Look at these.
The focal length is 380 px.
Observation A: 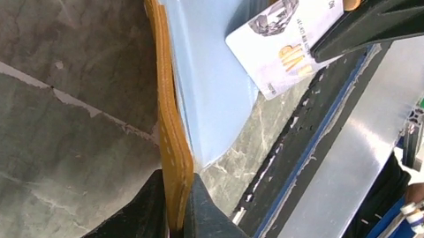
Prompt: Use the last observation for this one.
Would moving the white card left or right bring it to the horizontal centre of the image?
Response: Left.

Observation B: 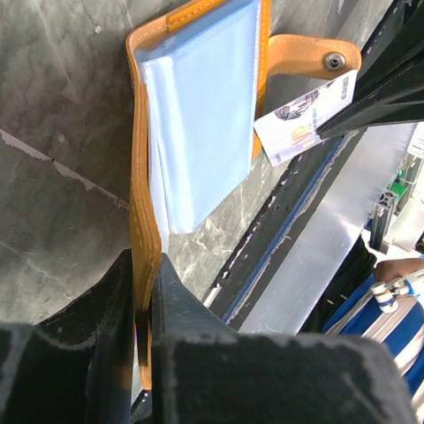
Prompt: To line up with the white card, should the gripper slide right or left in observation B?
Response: Right.

